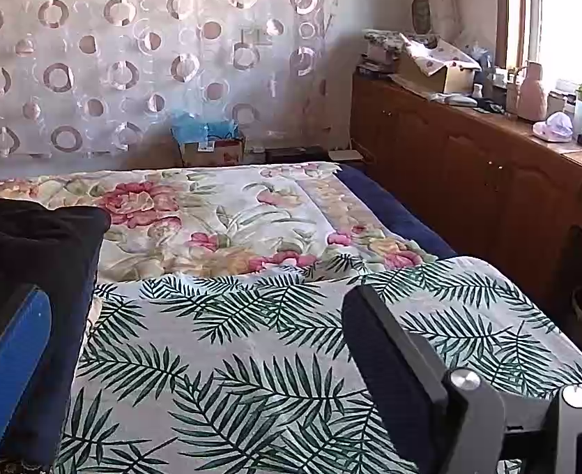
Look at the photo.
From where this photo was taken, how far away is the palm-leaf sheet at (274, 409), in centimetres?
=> 35.3 cm or so.
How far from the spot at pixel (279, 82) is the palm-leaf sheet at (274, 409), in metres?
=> ~1.973 m
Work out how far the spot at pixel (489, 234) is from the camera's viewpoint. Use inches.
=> Its depth is about 60.3 in.
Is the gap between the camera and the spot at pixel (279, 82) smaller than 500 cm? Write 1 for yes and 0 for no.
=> 1
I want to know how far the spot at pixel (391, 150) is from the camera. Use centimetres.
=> Somewhere near 208.2 cm.
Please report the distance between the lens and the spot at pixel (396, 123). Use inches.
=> Roughly 78.6 in.
